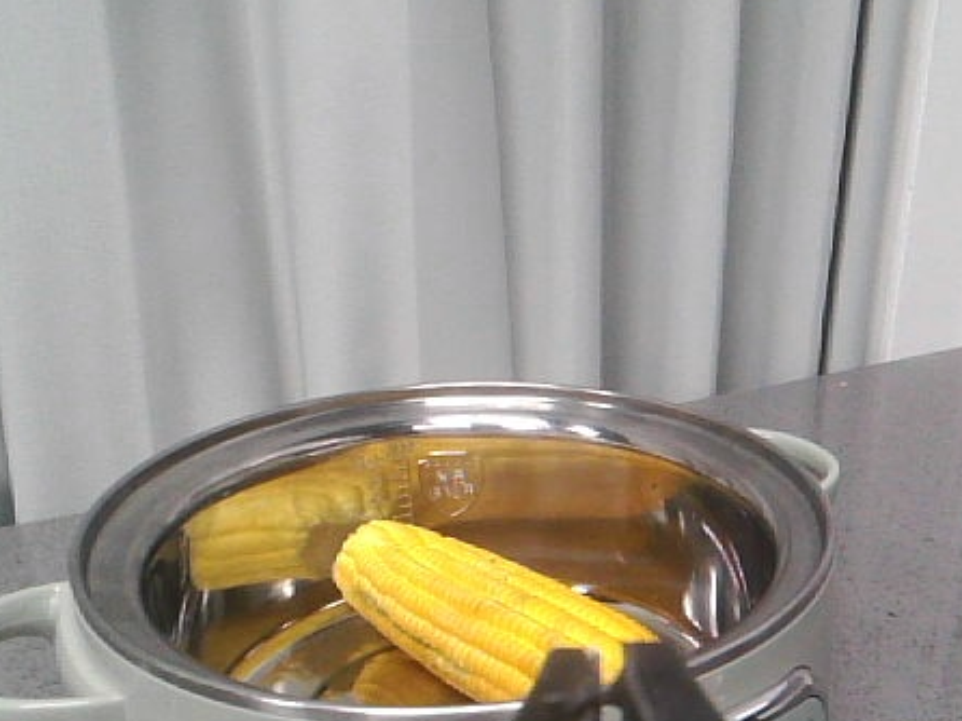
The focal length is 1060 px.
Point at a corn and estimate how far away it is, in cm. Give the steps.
Position in the image: (473, 614)
Opposite edges: (451, 684), (511, 563)
Apparent size = sqrt((511 - 451)^2 + (684 - 563)^2) = 135 px
Actual size ≈ 5.0 cm
Distance from the camera = focal length * actual size / apparent size = 1060 * 5.0 / 135 = 39.3 cm
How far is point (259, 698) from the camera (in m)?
0.249
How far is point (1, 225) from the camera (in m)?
0.562
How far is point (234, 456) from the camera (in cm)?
39.4
